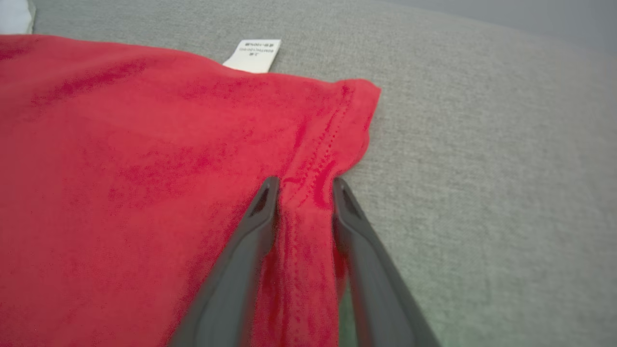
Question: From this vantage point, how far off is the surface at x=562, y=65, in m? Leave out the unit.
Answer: 0.162

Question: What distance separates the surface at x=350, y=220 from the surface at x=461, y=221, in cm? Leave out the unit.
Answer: 4.9

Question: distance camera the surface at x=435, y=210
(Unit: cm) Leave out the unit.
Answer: 9.6

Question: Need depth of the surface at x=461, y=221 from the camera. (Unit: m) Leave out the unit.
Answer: 0.094

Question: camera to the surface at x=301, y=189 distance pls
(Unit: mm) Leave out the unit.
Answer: 96

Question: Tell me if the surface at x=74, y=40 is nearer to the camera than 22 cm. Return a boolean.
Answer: true

